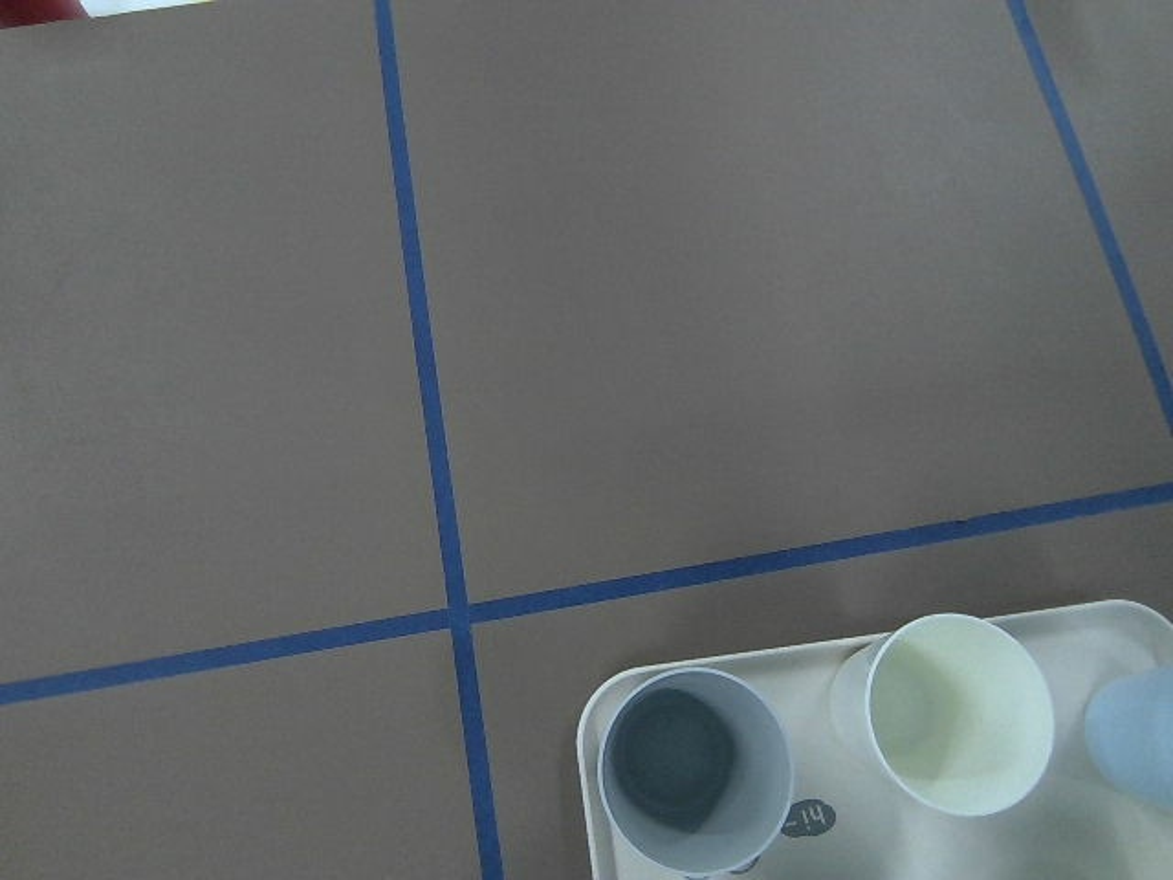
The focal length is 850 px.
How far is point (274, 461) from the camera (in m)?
0.45
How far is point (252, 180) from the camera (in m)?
0.49
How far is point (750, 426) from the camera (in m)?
0.46
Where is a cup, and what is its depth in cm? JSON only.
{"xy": [942, 701], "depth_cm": 41.8}
